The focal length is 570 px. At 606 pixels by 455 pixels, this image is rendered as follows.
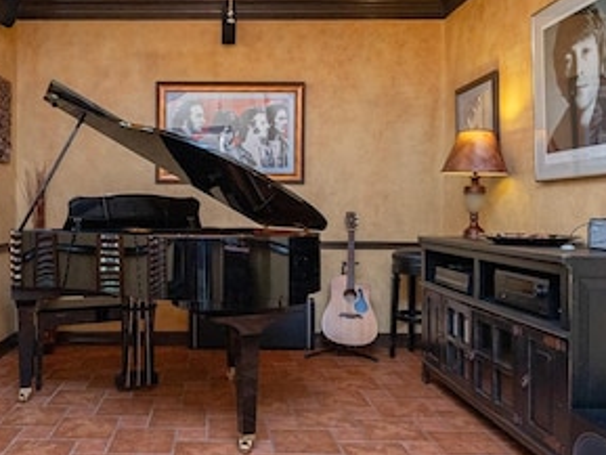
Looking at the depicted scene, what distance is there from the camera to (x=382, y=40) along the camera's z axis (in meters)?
4.48

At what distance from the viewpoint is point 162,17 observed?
4.16 metres

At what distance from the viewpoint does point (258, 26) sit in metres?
4.31

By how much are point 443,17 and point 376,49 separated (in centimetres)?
55

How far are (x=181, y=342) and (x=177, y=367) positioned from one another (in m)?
0.62

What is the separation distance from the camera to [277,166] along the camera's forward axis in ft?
14.4

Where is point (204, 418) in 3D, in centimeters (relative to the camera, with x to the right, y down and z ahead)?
(-52, 96, 286)

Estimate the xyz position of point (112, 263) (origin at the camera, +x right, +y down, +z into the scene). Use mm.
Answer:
(-930, 171, 2628)

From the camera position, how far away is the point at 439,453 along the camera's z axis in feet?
8.72

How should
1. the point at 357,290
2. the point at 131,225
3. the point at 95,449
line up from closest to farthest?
the point at 95,449
the point at 131,225
the point at 357,290

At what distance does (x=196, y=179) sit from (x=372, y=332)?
181 cm

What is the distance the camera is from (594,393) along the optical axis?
7.26 ft

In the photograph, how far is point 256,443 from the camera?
8.53 ft

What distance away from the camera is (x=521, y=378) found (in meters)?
2.57

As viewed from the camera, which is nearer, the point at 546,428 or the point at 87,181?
the point at 546,428

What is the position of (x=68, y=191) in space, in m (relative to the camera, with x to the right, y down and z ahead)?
(-1.82, -0.28, 4.13)

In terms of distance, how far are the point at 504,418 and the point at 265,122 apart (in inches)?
102

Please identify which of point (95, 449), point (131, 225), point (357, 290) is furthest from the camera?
point (357, 290)

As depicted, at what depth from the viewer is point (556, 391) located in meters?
2.33

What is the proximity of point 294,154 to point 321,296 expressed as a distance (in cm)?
110

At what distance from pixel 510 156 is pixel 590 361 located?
1.76 metres

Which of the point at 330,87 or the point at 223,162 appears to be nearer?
the point at 223,162

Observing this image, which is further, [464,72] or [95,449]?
[464,72]
